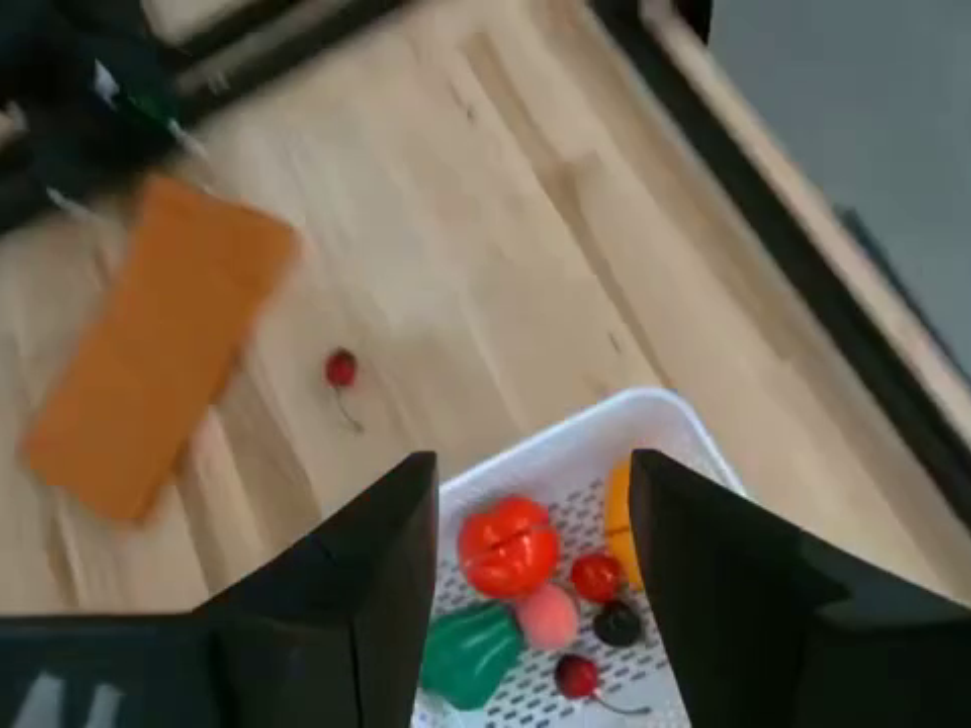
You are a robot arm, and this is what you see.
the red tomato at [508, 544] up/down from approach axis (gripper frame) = down: 14.9 centimeters
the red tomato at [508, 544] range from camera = 33.7 centimeters
